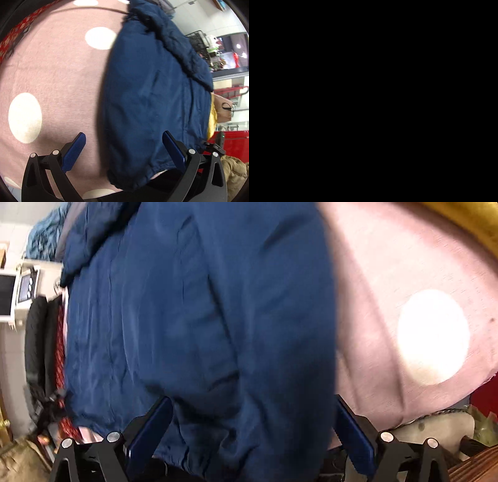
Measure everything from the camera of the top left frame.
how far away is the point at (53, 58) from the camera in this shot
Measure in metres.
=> 0.103m
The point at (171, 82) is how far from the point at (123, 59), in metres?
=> 0.160m
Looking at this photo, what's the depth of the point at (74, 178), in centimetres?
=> 10.3cm
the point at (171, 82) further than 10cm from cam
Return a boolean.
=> true
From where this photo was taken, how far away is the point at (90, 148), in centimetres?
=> 12.7cm
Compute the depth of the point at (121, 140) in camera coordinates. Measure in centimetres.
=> 12.2cm
